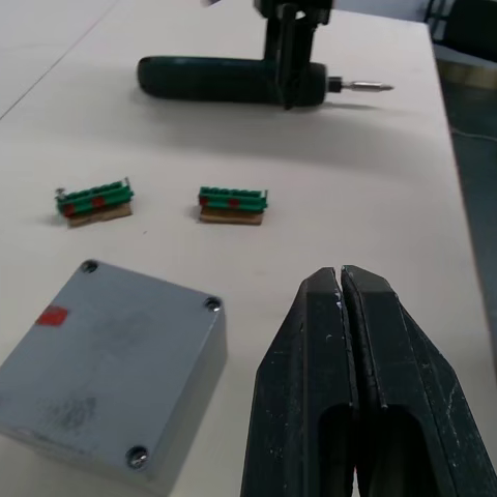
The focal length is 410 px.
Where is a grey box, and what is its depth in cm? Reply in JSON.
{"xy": [107, 383], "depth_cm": 14.6}
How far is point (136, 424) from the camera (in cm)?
13.8
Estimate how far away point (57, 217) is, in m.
0.26
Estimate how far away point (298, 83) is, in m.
0.32
